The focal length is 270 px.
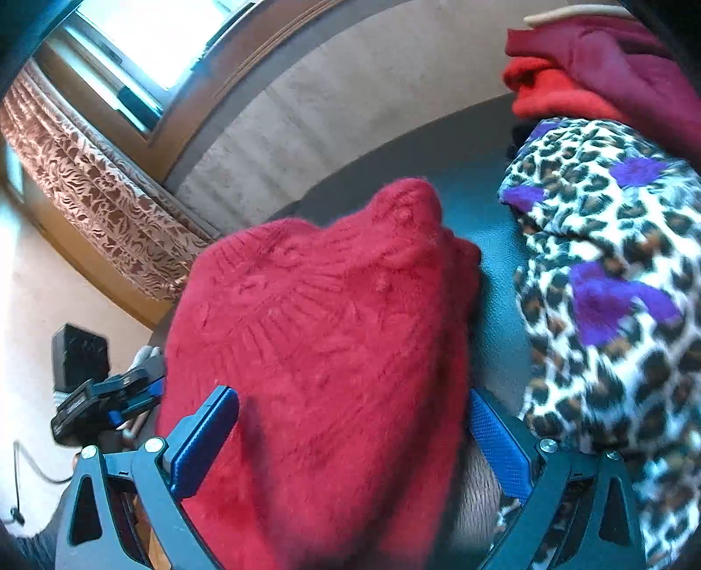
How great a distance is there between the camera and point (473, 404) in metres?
0.098

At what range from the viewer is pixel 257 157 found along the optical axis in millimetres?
584

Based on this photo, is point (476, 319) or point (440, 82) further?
point (440, 82)

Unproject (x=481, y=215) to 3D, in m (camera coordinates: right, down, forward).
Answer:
(0.094, -0.065, 0.171)

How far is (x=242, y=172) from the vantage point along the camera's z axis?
24.59 inches

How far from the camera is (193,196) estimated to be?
71.1 centimetres

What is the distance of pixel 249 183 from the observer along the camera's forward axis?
65.3cm

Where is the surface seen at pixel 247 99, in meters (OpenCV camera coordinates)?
(-0.239, -0.472, 0.450)

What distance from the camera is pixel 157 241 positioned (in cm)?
67.9

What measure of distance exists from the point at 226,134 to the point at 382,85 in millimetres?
406

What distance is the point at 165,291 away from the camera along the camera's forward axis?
2.827 ft

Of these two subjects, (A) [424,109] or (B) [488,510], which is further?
(A) [424,109]

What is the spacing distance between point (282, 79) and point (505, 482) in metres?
0.667

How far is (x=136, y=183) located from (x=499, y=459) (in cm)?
92.1

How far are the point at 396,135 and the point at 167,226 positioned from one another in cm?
67.0

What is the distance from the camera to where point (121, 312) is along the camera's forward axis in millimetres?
1268

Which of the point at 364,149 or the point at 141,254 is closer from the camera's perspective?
the point at 364,149
